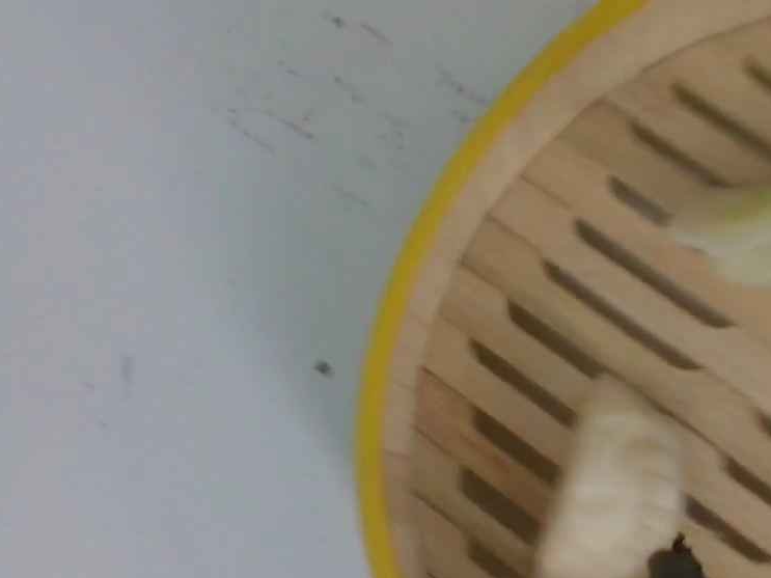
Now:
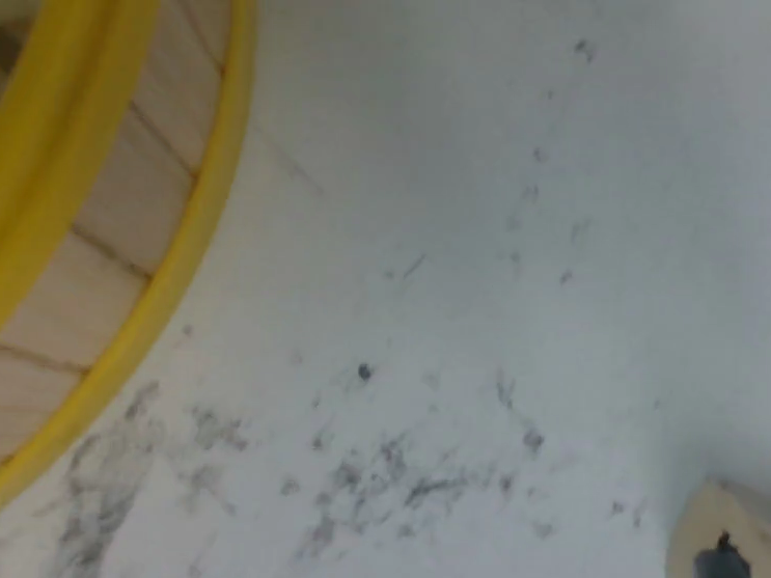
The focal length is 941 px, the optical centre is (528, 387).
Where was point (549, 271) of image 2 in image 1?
out of view
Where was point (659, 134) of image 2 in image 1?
out of view
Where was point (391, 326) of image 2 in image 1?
out of view
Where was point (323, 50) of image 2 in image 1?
out of view
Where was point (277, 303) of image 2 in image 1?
out of view
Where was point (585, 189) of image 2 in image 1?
out of view
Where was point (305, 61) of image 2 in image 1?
out of view
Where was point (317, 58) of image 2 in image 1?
out of view
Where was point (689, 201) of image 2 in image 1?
out of view
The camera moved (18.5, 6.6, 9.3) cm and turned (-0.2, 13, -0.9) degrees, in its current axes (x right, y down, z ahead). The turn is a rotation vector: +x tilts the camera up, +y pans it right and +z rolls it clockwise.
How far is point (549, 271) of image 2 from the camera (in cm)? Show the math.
Same point in image 1: out of view, so can't triangulate
Depth by eye ≈ 16.2 cm
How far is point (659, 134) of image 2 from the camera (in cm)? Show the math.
Same point in image 1: out of view, so can't triangulate
Depth by eye ≈ 16.5 cm
